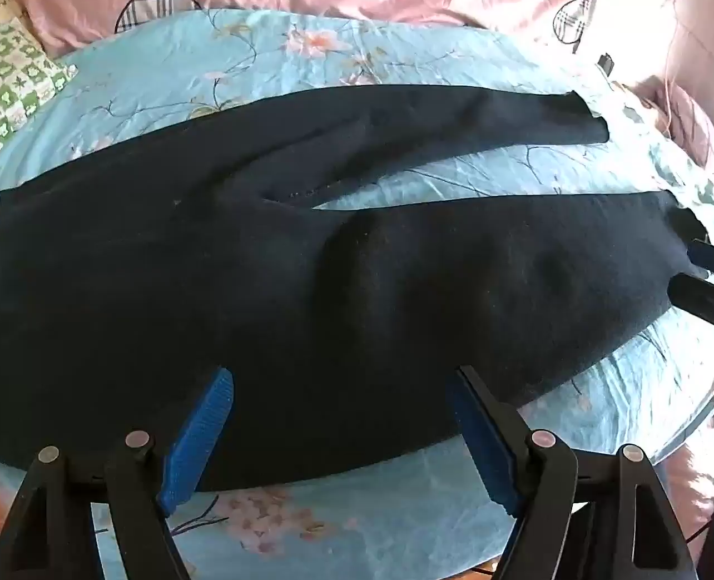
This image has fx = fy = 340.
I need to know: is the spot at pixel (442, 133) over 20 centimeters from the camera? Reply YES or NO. YES
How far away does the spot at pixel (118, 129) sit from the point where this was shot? About 27.3 centimeters
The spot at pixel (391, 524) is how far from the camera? About 11.9 centimeters
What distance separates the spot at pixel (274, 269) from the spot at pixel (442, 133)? About 19.7 centimeters
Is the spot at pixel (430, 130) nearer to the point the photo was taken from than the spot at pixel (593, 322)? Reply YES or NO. NO
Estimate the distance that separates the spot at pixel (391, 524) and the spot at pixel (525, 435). About 7.9 centimeters
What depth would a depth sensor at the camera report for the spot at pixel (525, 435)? About 7.6 centimeters
